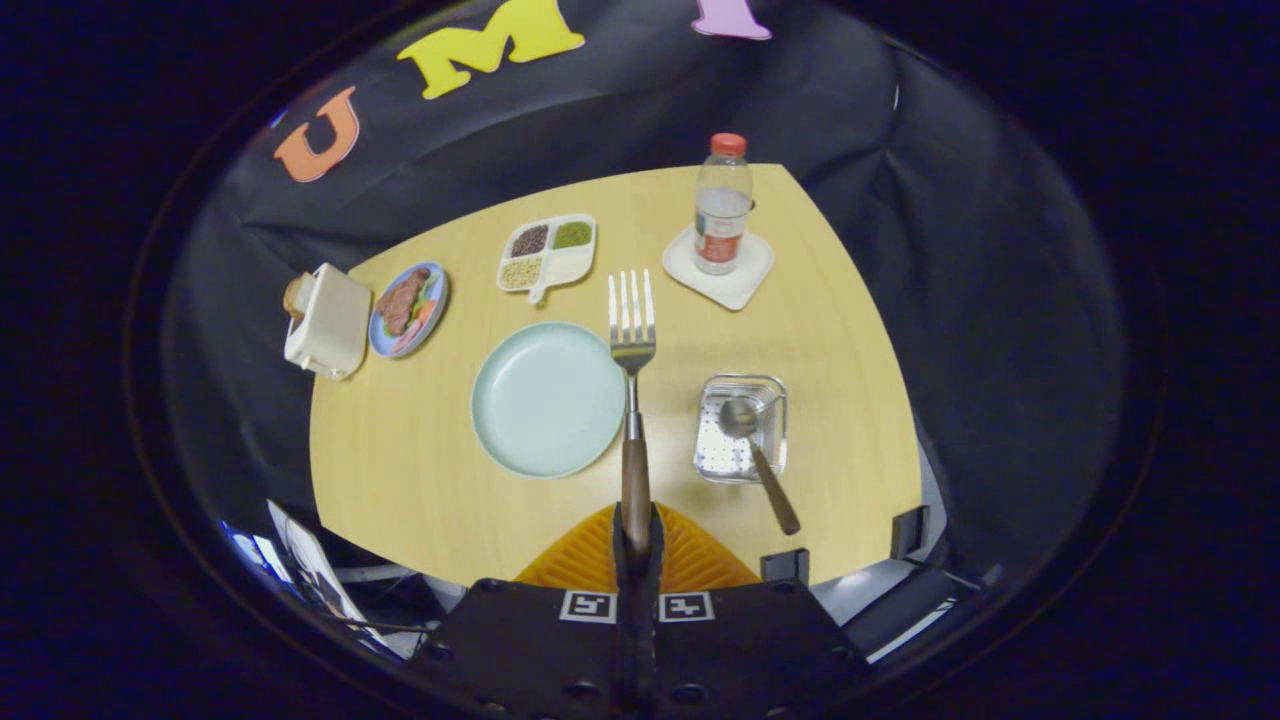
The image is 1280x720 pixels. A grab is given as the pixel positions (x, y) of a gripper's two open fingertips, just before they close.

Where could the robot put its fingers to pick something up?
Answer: [[701, 151], [754, 157]]

